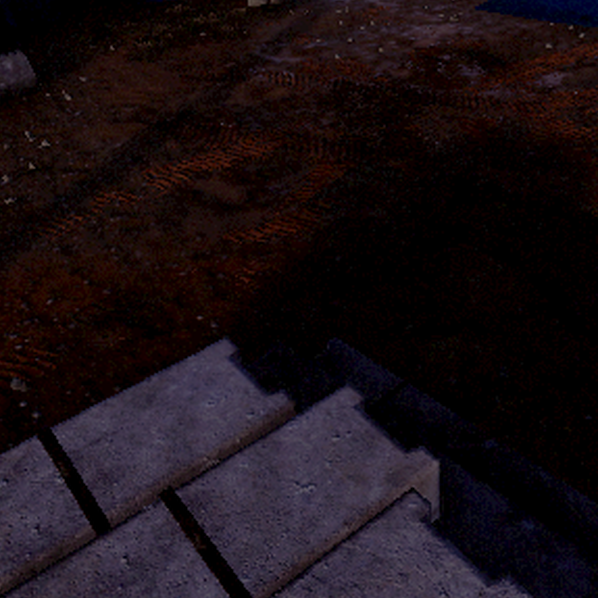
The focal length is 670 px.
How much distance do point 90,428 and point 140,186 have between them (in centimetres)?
880

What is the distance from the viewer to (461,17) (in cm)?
1687

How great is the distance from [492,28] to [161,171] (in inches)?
372

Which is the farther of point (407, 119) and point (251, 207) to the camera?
point (407, 119)

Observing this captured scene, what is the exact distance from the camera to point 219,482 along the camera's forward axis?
2609 mm

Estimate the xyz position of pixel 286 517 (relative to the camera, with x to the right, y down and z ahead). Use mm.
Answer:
(-31, 799, 2435)

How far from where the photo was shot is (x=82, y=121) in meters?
13.6

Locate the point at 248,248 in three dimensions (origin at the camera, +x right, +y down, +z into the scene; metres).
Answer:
(-0.62, -0.68, 9.46)

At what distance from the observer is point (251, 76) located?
1483 centimetres

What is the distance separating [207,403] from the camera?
9.70 feet

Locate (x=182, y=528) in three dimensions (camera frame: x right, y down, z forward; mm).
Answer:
(-399, 825, 2457)

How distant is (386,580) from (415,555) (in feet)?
0.44

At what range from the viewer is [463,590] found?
2101 mm

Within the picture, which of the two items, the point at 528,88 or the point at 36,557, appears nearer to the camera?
the point at 36,557

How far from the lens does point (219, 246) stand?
959 cm

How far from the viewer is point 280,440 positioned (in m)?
2.73

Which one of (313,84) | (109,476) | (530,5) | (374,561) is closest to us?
(374,561)

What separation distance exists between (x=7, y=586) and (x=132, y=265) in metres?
7.26

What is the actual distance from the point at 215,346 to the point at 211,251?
252 inches

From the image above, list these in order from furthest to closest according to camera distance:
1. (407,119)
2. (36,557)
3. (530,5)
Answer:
(530,5), (407,119), (36,557)

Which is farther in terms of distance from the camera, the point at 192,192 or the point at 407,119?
the point at 407,119

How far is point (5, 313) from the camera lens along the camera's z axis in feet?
29.3

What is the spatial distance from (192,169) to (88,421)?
902 cm
